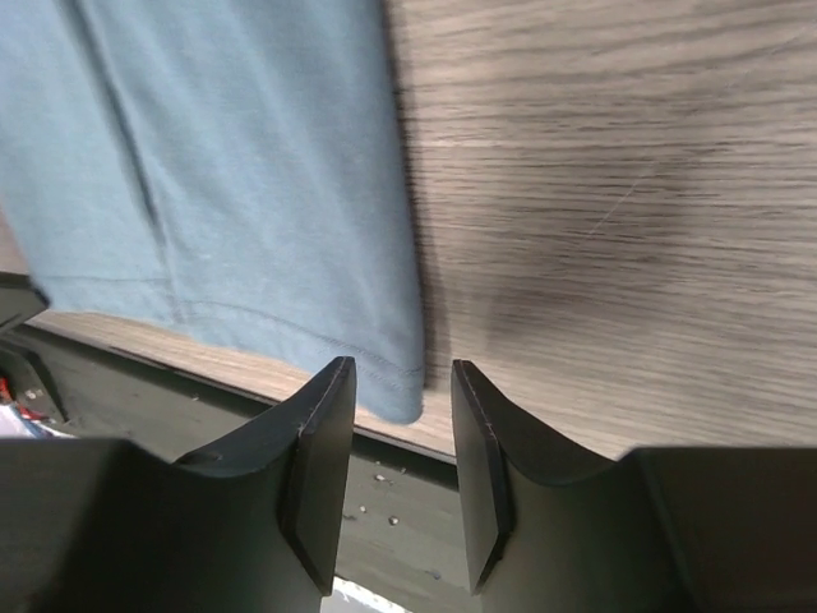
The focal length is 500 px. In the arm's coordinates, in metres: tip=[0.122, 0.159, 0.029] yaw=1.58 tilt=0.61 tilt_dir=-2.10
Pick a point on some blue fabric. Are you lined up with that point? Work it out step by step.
Blue fabric: pixel (202, 181)
Where the gripper would land if lowered vertically: (427, 339)
Gap right in the picture ≈ -0.093 m
Gap up in the picture ≈ 0.037 m
Picture right, in the arm's axes = (cos(yaw), sin(yaw)) = (cos(1.58), sin(1.58)) = (-0.009, 1.000)
Picture up, in the arm's axes = (-sin(yaw), cos(yaw)) = (-1.000, -0.009)
Move = gap right × picture right + gap up × picture up = -0.093 × (-0.009, 1.000) + 0.037 × (-1.000, -0.009) = (-0.036, -0.093) m
New position = tip + move = (0.122, 0.159) + (-0.036, -0.093) = (0.086, 0.066) m
Length of the move = √((-0.036)² + (-0.093)²) = 0.100 m
Lined up (within 0.02 m)? 0.100 ≥ 0.02, so no
